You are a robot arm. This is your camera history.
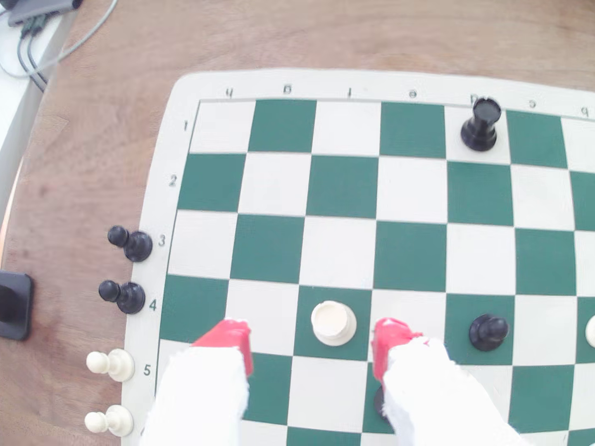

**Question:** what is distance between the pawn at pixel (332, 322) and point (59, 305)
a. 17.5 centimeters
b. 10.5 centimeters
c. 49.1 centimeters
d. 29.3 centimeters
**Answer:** a

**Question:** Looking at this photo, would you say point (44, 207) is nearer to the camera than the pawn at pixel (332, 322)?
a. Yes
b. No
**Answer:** b

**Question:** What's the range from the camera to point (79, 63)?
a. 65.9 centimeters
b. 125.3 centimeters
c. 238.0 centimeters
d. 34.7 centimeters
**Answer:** d

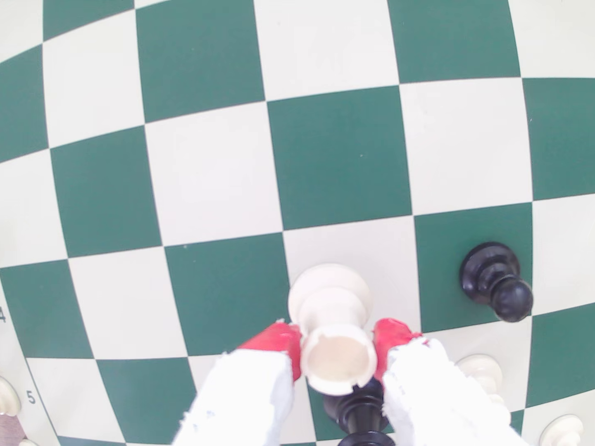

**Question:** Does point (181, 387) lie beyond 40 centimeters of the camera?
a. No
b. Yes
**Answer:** a

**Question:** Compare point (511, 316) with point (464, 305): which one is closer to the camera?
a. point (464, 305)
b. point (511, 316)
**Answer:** b

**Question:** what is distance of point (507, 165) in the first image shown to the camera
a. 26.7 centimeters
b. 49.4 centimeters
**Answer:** a

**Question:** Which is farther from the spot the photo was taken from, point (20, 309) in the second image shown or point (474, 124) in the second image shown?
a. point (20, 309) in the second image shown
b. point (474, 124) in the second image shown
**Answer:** a

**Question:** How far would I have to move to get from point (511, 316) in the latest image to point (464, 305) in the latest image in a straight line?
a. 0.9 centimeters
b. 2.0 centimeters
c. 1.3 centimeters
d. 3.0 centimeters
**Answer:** d

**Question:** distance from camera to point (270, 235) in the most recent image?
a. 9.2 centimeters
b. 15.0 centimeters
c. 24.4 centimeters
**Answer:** b

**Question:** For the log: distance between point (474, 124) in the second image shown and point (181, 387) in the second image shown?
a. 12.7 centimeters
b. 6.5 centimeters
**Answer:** a

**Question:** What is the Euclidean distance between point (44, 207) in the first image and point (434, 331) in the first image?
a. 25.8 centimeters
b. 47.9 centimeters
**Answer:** a

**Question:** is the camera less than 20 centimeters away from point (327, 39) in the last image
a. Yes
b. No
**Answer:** a

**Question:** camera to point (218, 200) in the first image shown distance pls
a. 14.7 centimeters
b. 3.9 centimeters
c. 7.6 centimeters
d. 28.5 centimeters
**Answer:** d

